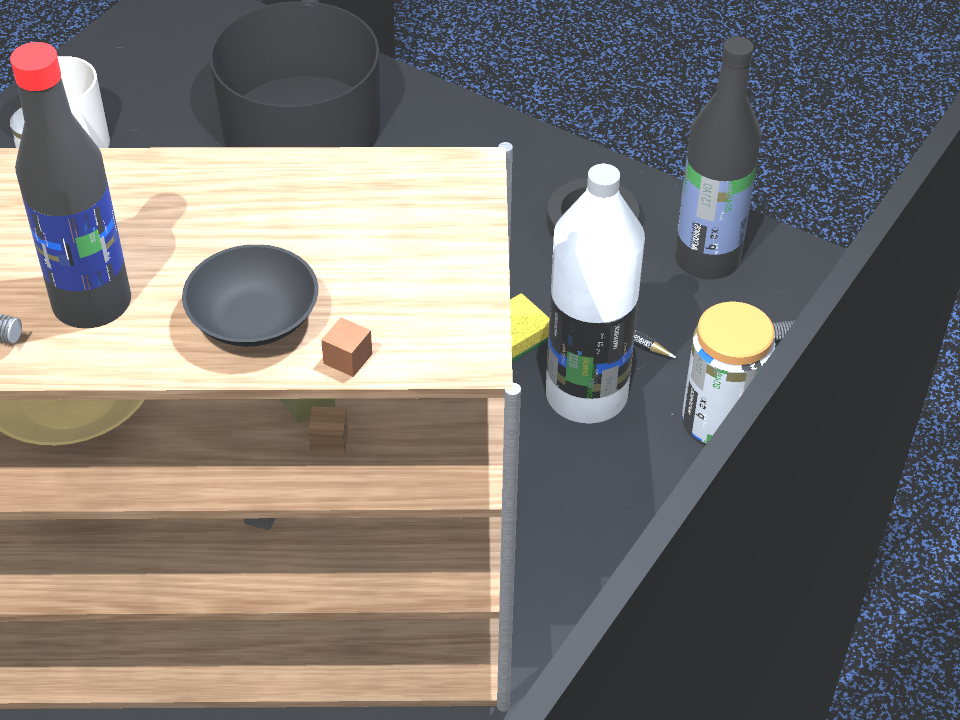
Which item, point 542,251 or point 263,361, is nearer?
point 263,361

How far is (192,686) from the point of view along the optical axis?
1.573 m

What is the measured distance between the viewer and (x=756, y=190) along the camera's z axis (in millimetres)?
3425

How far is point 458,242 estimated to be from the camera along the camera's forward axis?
1.339 m

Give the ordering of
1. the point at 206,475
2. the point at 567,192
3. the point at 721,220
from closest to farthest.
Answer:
1. the point at 206,475
2. the point at 721,220
3. the point at 567,192

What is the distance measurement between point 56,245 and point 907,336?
0.922 meters

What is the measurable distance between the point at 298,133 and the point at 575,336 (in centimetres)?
48.4

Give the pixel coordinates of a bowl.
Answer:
(250, 294)

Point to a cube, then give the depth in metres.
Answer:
(328,431), 1.363 metres

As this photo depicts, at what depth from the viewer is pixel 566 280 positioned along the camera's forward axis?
165.6 centimetres

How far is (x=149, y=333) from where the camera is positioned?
1273mm

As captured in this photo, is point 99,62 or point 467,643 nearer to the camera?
point 467,643

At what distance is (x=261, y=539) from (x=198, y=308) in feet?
1.007

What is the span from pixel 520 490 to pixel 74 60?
0.780 m

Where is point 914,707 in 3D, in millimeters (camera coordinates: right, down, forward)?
(672, 537, 2644)

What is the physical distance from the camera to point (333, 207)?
4.478ft

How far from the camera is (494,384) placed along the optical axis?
1241 mm

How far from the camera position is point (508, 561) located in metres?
1.390

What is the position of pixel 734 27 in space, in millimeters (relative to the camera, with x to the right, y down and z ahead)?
(562, -735, 3777)
